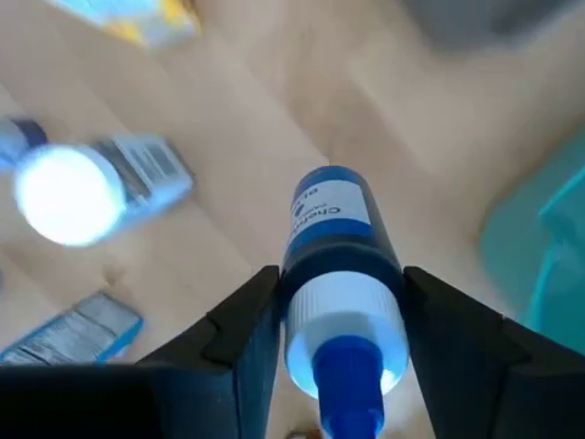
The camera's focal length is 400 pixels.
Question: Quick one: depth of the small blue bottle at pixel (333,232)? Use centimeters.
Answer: 10.0 cm

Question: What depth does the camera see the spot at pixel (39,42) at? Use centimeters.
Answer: 27.1 cm

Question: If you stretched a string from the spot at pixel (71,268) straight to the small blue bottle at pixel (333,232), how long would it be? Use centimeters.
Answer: 27.0 cm

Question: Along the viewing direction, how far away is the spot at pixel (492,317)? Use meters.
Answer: 0.073 m

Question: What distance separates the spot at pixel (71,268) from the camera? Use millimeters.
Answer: 301 mm

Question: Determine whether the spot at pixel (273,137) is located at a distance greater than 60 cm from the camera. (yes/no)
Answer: no

